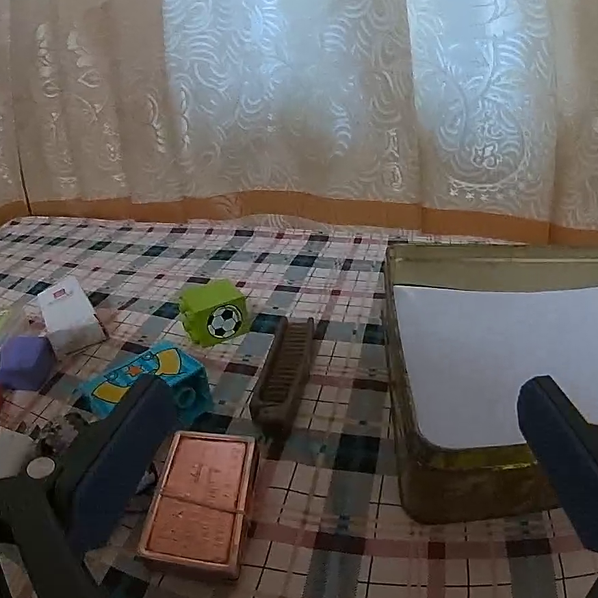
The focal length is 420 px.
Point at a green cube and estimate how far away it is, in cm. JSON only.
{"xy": [215, 309], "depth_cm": 27.5}
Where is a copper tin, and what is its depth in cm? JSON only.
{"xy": [196, 522], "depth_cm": 14.1}
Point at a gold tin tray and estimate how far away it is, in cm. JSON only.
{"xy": [484, 482], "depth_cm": 14.3}
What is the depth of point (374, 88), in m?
0.392
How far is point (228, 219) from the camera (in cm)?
49.3
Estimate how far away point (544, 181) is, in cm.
40.9
